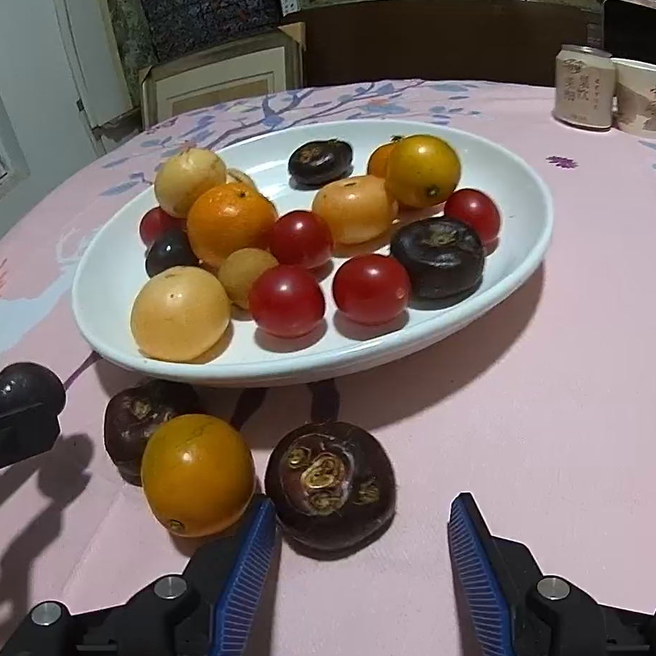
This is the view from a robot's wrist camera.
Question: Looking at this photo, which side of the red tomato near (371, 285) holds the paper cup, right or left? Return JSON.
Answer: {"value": "right"}

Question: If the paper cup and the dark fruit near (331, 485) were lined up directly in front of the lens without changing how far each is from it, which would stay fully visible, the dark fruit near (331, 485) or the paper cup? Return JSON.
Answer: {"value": "the dark fruit"}

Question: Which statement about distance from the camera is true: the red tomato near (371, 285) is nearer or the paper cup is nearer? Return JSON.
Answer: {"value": "the red tomato is nearer"}

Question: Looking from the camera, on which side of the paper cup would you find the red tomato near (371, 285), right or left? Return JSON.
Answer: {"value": "left"}

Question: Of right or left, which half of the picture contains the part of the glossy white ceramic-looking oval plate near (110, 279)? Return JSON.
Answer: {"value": "left"}

